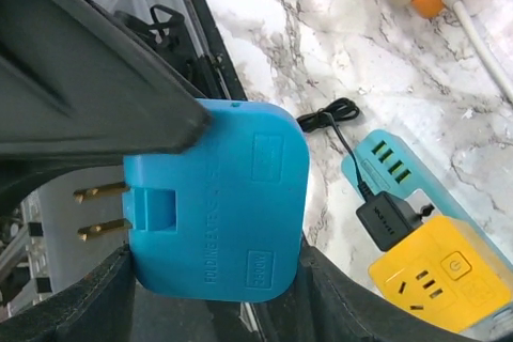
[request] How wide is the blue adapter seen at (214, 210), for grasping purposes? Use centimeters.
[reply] about 5.5 centimeters
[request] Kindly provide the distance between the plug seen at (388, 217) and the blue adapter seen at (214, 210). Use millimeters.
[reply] about 180 millimeters
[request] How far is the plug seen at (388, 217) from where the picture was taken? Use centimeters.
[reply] about 27.3 centimeters
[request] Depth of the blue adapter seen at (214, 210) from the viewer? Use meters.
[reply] about 0.128 meters
